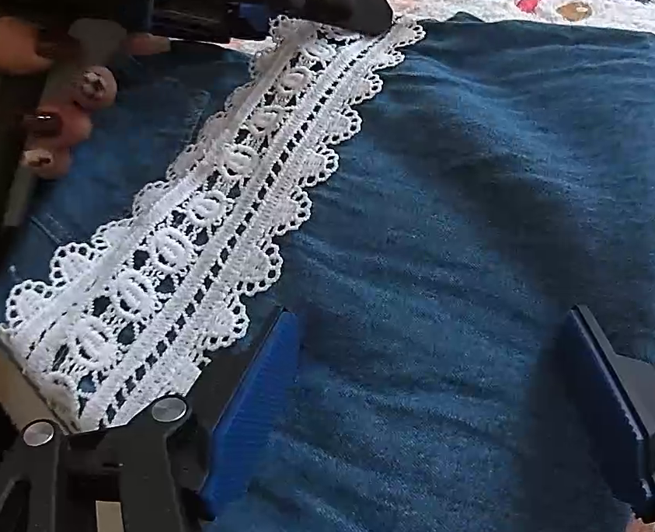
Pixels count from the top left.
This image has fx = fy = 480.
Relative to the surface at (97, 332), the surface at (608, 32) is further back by 0.022 meters.
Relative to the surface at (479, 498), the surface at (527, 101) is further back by 0.054 meters.
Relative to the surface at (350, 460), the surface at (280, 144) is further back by 0.050 meters.
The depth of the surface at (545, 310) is 0.111 meters.
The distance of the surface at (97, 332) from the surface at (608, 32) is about 0.217 meters.
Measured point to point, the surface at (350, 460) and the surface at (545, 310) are 0.061 meters apart.
